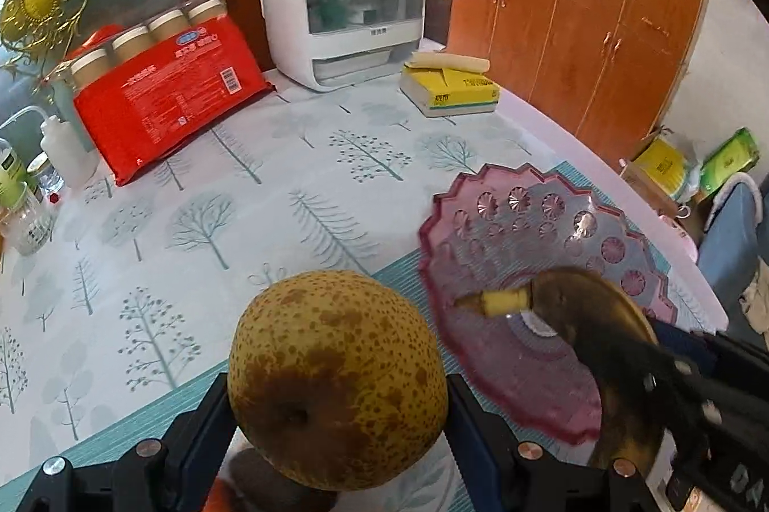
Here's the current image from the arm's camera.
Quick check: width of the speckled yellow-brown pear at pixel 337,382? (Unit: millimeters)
61 millimeters
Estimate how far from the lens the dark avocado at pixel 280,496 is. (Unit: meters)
0.191 meters
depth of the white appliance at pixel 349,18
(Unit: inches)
16.4 inches
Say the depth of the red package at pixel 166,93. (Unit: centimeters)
38.8 centimeters
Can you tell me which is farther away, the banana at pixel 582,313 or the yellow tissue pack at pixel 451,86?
the yellow tissue pack
